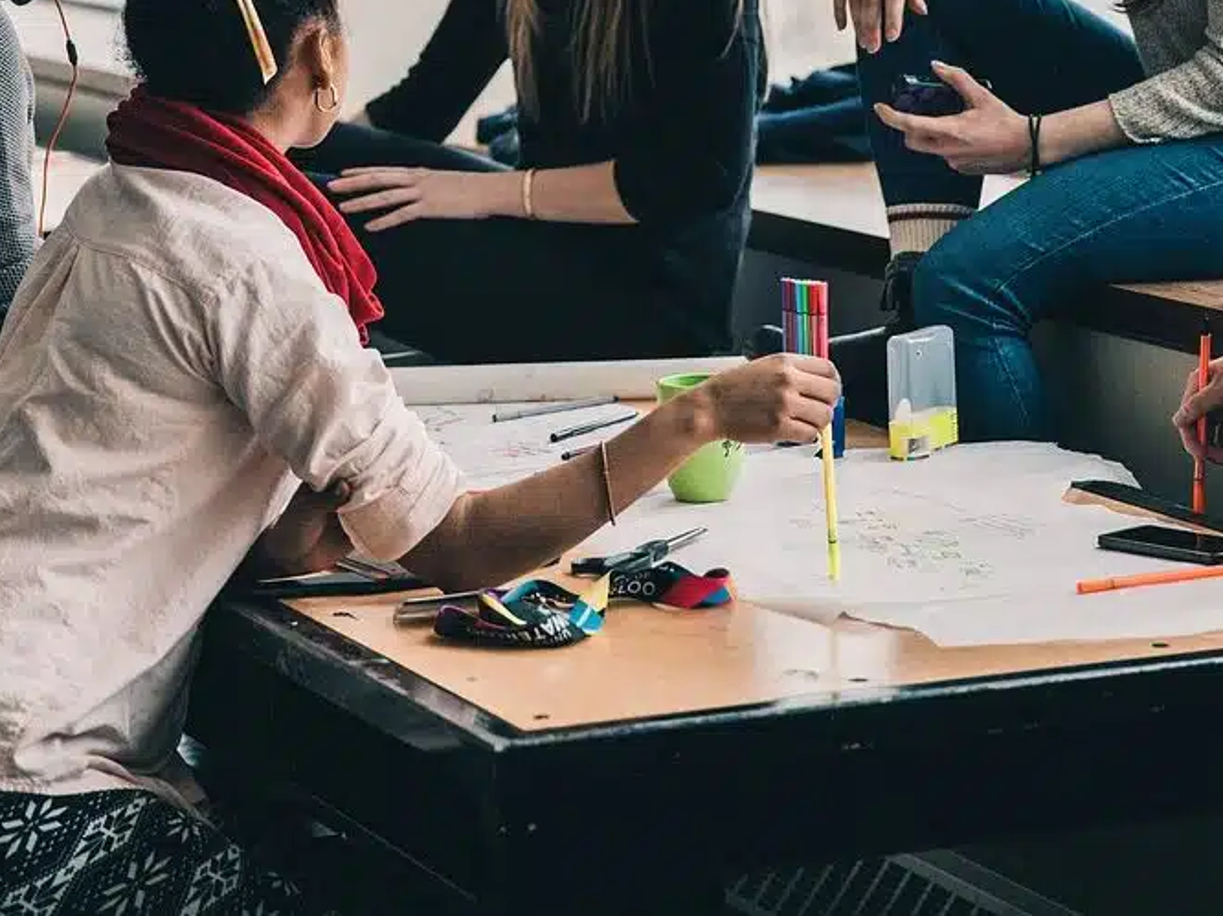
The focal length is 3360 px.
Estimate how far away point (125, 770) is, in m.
2.69
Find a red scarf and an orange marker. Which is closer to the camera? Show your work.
Red scarf: at (248, 177), depth ≈ 272.2 cm
Orange marker: at (1201, 419), depth ≈ 309.0 cm
Compare the depths: 272.2 < 309.0
Closer: red scarf
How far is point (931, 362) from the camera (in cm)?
324.5
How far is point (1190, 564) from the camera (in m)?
2.73
